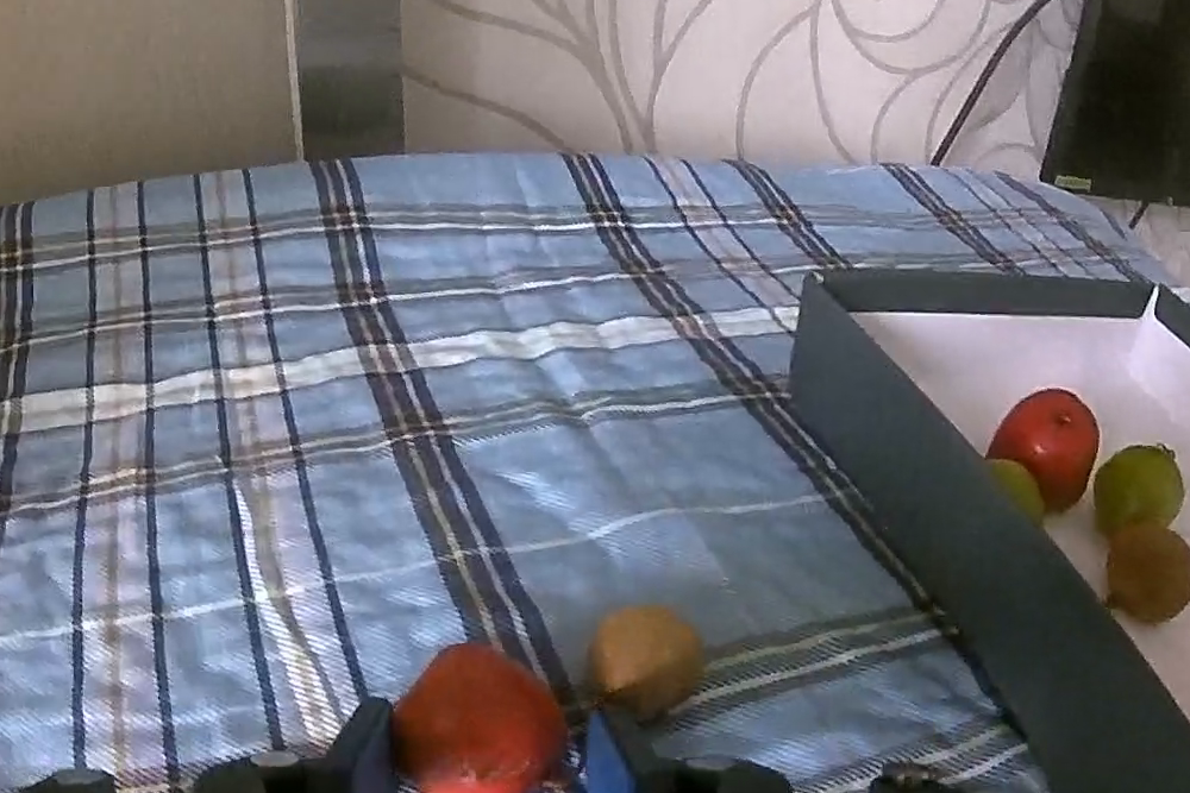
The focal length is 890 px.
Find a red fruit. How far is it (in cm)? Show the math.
Position in the image: (477, 730)
Edge pixels: (414, 682), (540, 786)
Span in the image = sqrt((540 - 414)^2 + (786 - 682)^2) = 163 px
Actual span ≈ 2.7 cm
Distance from the camera = focal length * actual span / span in the image = 890 * 2.7 / 163 = 14.7 cm
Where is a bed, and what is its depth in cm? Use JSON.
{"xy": [43, 505], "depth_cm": 22.1}
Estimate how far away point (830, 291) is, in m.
0.247
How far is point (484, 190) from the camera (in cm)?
33.9
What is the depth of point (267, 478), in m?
0.232
